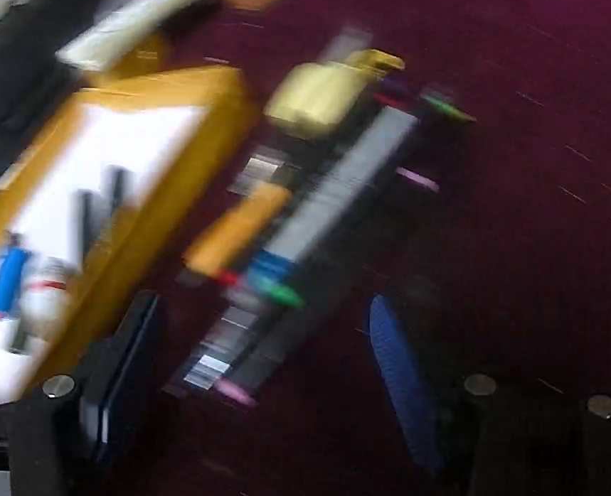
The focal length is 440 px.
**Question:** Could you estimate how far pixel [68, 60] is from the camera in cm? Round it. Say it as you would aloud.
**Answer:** forty-eight centimetres

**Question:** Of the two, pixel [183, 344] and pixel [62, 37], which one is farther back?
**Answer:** pixel [62, 37]

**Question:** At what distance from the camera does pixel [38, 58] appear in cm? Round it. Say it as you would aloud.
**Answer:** one hundred eleven centimetres

